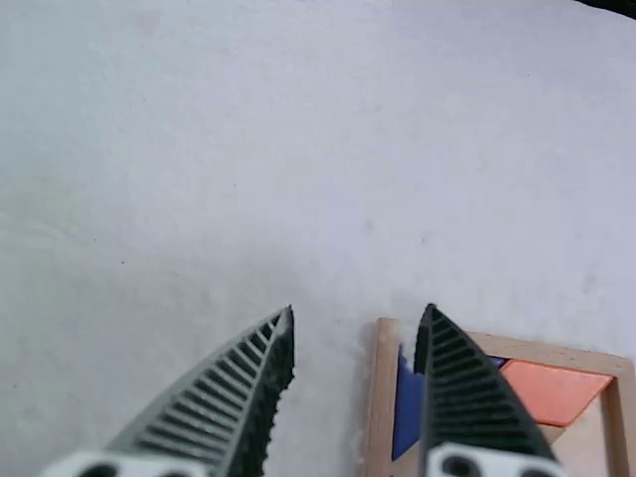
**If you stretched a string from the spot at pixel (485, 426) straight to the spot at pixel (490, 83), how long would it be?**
I get 20.2 cm.

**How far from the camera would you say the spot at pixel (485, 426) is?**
It's about 8.9 cm away.

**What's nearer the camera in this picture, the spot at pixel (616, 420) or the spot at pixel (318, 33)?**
The spot at pixel (616, 420) is nearer.

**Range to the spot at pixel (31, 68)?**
That's 21.3 cm.

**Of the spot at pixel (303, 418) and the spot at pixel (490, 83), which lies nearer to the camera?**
The spot at pixel (303, 418), I think.

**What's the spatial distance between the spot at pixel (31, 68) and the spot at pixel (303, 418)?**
Close to 20.1 cm.

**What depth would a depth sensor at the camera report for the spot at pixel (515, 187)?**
It's 22.1 cm away.

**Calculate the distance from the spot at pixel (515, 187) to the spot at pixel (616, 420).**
Looks like 10.9 cm.

